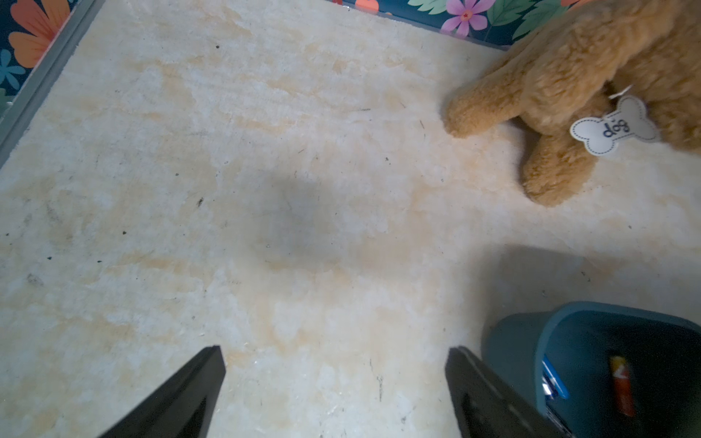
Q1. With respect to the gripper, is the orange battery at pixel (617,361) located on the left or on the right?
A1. Hmm, right.

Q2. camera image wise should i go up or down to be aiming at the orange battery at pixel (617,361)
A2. Down in the wrist-cam view.

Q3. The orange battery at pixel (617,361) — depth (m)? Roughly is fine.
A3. That's 0.22 m.

